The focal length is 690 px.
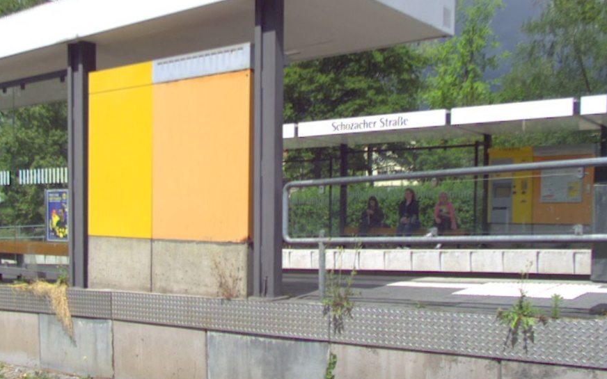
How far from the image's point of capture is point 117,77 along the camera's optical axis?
6.38 meters

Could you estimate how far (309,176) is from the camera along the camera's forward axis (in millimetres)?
5296

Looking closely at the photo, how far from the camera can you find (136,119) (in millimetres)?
6231

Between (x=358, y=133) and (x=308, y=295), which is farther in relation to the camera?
(x=358, y=133)

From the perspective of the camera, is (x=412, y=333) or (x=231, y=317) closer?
(x=412, y=333)

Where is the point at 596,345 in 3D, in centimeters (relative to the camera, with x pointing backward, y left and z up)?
(-401, -159, -84)

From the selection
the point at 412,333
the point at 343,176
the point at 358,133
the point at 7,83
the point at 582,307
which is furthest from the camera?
the point at 358,133

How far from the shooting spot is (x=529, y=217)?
15119 mm

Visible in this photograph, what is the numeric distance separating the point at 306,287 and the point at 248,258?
992 mm

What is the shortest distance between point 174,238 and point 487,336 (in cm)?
279

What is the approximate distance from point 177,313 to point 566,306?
3.01m

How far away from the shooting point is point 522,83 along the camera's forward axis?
3770 centimetres

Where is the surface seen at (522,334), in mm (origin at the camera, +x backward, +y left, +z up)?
(-4252, -1273, -838)

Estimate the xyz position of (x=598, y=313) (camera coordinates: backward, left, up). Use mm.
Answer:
(-4114, -1639, -684)

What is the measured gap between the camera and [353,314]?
15.9 feet

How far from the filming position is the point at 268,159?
17.7ft

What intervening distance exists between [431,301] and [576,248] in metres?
10.7

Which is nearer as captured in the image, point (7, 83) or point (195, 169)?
point (195, 169)

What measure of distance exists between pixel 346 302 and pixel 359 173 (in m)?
0.89

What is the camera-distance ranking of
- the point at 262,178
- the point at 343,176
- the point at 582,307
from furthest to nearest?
the point at 262,178
the point at 343,176
the point at 582,307

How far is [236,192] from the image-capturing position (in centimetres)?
553

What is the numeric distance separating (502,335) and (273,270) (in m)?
1.79

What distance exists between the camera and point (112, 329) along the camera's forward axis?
6269 mm
